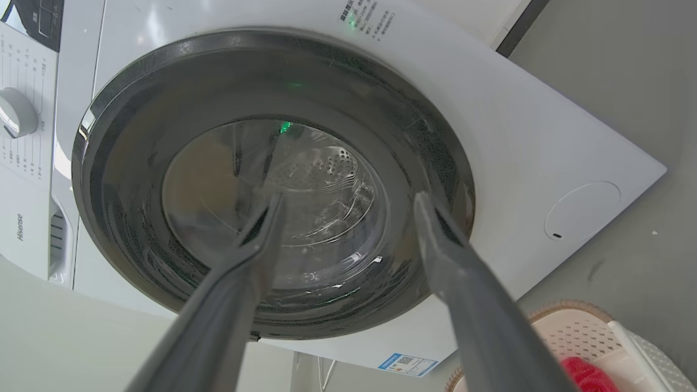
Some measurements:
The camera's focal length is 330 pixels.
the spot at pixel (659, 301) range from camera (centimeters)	42.7
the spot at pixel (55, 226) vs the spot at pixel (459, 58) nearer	spot at pixel (459, 58)
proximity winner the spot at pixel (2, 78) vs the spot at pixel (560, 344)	spot at pixel (2, 78)
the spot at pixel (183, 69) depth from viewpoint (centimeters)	29.9
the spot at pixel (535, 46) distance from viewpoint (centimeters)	84.3
